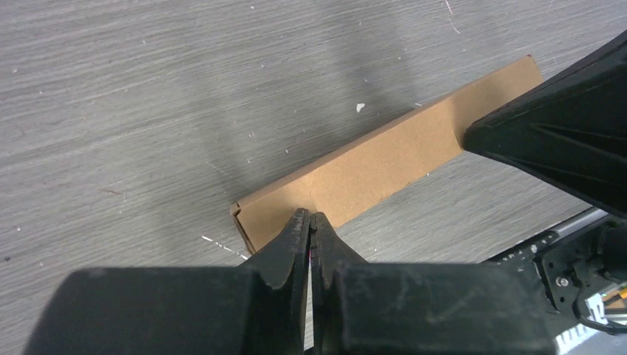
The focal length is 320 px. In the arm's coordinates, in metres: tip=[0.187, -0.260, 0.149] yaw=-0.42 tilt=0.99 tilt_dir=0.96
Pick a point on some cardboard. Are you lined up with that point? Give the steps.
Cardboard: pixel (353, 177)
Spot straight below the gripper: (267, 213)
Error right in the picture ≈ 0.023 m
Error up in the picture ≈ 0.019 m
Picture right, in the arm's axes = (cos(yaw), sin(yaw)) = (cos(-0.42), sin(-0.42)) = (0.913, -0.408)
Picture up, in the arm's axes = (-sin(yaw), cos(yaw)) = (0.408, 0.913)
Move = error right × picture right + error up × picture up = 0.023 × (0.913, -0.408) + 0.019 × (0.408, 0.913) = (0.029, 0.008) m
Target = tip + move = (0.187, -0.260) + (0.029, 0.008) = (0.216, -0.252) m
Distance to move = √(0.029² + 0.008²) = 0.030 m
Lined up (within 0.02 m)? 0.030 ≥ 0.02, so no
